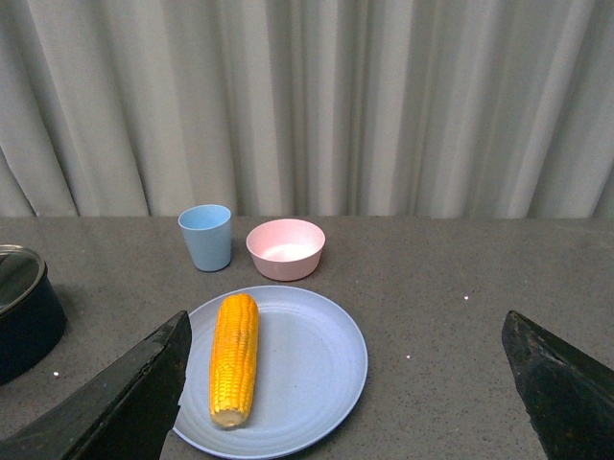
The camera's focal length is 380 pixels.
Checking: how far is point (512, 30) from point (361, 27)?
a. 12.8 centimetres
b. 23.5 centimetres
b.
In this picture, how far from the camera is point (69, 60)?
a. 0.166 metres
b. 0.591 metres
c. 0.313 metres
b.
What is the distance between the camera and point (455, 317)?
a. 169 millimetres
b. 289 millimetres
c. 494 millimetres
c.
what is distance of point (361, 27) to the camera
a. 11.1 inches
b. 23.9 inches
b.
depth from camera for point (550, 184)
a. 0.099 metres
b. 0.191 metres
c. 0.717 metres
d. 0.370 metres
c.
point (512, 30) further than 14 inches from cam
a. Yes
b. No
a.
